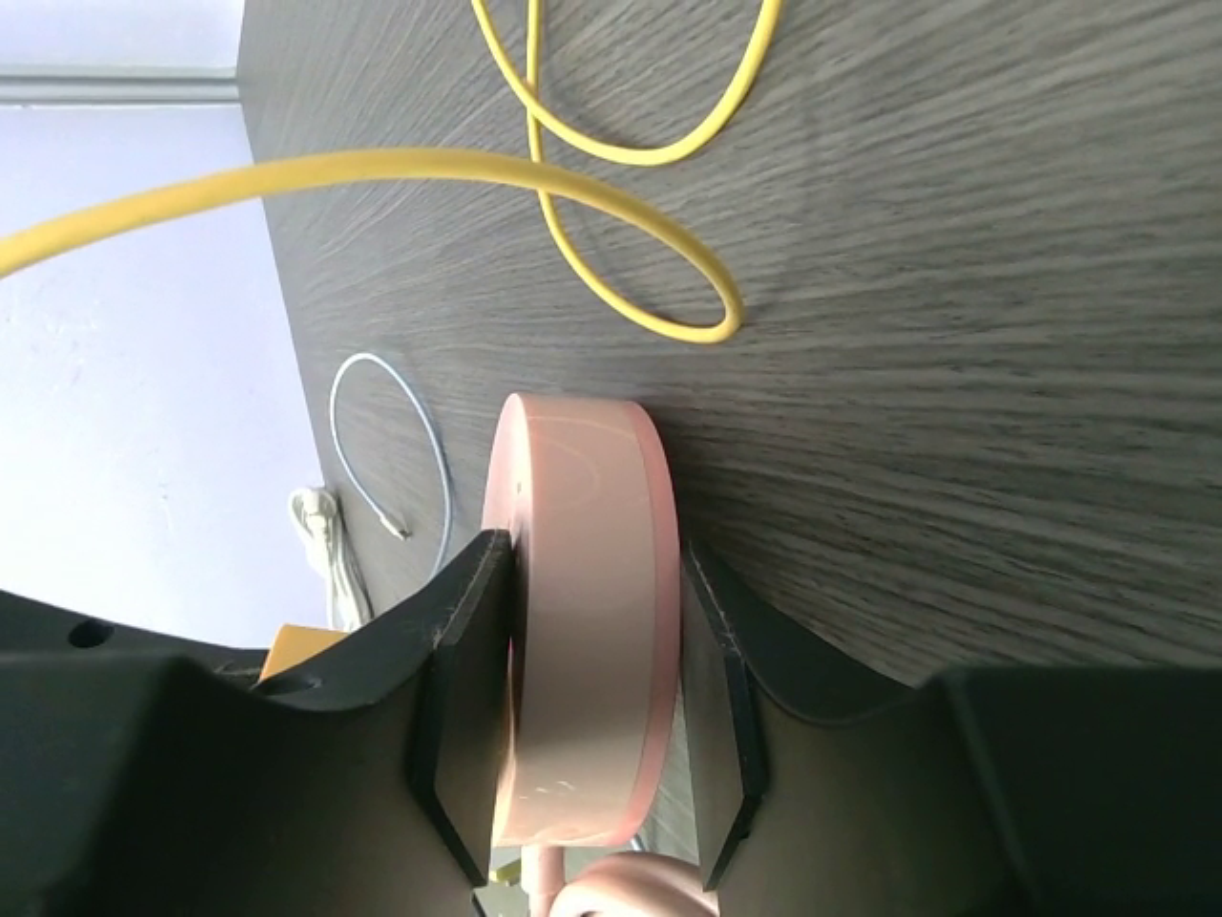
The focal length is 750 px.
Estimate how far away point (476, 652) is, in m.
0.097
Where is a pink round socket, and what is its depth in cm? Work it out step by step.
Location: (579, 478)
Edges: (581, 400), (581, 845)
Apparent size = 845 - 400 = 445 px
Real size ~ 8.6 cm
Distance = focal length * real size / apparent size = 750 * 8.6 / 445 = 14.5 cm
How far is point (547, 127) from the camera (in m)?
0.190
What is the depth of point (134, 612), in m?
0.840
